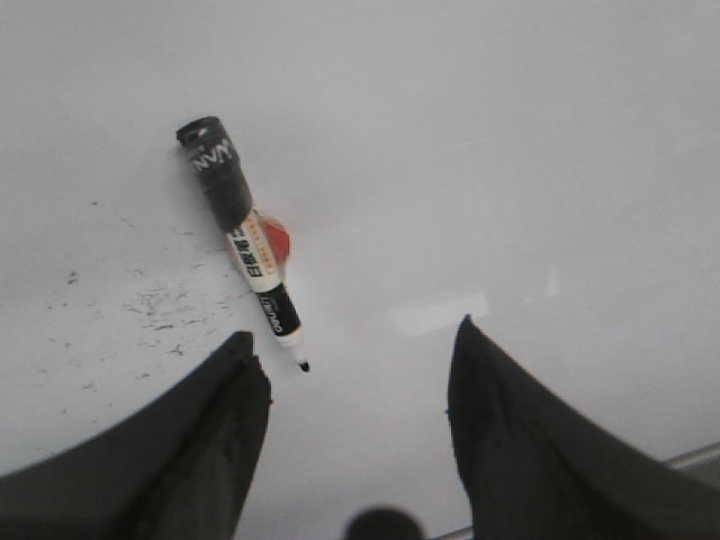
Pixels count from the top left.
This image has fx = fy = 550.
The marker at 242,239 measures 1.8 cm across.
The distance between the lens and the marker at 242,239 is 25.1 cm.
